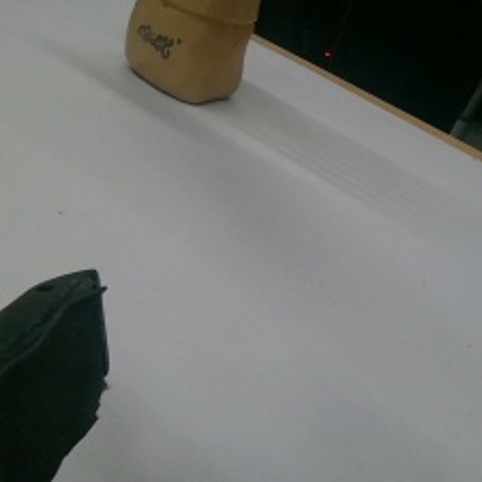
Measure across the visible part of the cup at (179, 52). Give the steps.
Real span ≈ 8.5 cm
Endpoints: (125, 52), (245, 52)
Apparent span = 245 - 125 = 120 px
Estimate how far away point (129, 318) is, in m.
0.167
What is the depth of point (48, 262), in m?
0.176
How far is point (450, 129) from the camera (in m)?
1.619
